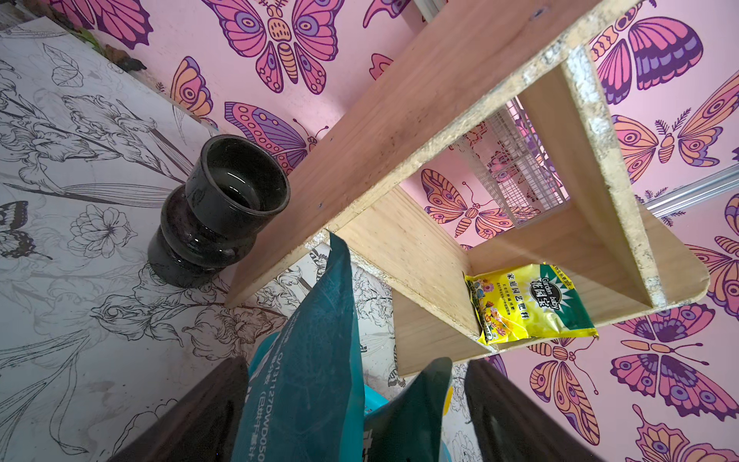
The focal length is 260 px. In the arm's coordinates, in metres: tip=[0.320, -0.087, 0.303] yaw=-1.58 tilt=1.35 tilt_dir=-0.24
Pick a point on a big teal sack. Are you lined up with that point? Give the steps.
Big teal sack: at (404, 426)
Spot straight below the gripper: (134, 453)
Error right in the image ≈ 0.063 m
Error up in the image ≈ -0.004 m
Image right, in the arm's axes = (cos(yaw), sin(yaw)) = (cos(-1.58), sin(-1.58)) = (-0.009, -1.000)
Image up, in the arm's axes = (-sin(yaw), cos(yaw)) = (1.000, -0.009)
Move = error right × image right + error up × image up = 0.063 × (-0.009, -1.000) + (-0.004) × (1.000, -0.009) = (-0.005, -0.063) m
New position = tip + move = (0.320, -0.087) + (-0.005, -0.063) = (0.315, -0.150) m
Length of the move = √((-0.005)² + (-0.063)²) = 0.063 m
Lined up (within 0.02 m)? 0.063 ≥ 0.02, so no
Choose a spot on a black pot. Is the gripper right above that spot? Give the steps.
Black pot: at (211, 209)
Spot straight below the gripper: (134, 453)
Error right in the image ≈ -0.056 m (as if seen from straight overhead; perspective puts the point's pixel right of the landing spot)
Error up in the image ≈ 0.145 m
Image right, in the arm's axes = (cos(yaw), sin(yaw)) = (cos(-1.58), sin(-1.58)) = (-0.009, -1.000)
Image up, in the arm's axes = (-sin(yaw), cos(yaw)) = (1.000, -0.009)
Move = error right × image right + error up × image up = -0.056 × (-0.009, -1.000) + 0.145 × (1.000, -0.009) = (0.146, 0.055) m
New position = tip + move = (0.320, -0.087) + (0.146, 0.055) = (0.466, -0.032) m
Length of the move = √(0.146² + 0.055²) = 0.156 m
Lined up (within 0.02 m)? 0.156 ≥ 0.02, so no
